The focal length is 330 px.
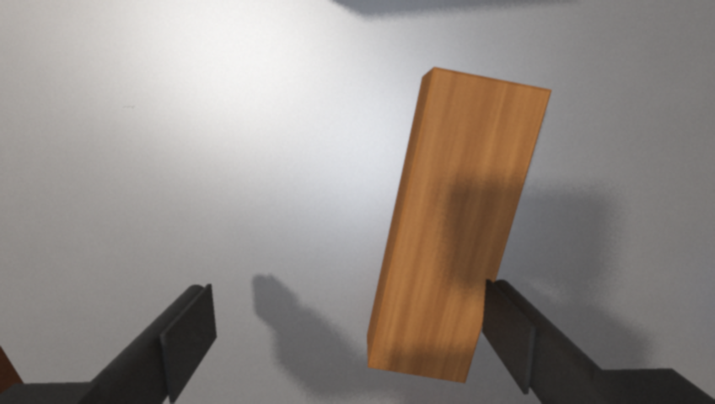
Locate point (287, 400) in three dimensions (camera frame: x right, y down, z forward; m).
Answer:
(-0.039, 0.111, 0.187)

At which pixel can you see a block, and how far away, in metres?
(451, 220), 0.136 metres

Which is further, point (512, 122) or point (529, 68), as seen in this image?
point (529, 68)

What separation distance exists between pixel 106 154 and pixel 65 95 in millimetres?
30

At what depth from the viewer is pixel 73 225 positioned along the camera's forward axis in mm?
165

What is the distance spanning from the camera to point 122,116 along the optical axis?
0.154m

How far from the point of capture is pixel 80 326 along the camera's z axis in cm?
17.7

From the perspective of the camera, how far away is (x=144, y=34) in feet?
0.480

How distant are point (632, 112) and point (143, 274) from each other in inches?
9.81

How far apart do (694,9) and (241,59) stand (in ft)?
0.649

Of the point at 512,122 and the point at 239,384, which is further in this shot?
the point at 239,384

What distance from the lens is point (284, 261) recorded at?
0.169 meters

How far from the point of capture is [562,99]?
5.96 inches

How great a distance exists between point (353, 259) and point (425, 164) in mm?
65

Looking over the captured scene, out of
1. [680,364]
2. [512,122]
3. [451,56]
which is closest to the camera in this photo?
[512,122]

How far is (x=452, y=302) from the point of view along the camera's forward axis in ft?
0.472

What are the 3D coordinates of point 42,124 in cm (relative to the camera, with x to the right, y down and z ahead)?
(-14.7, -3.6, 15.5)

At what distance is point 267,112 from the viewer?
0.153 meters
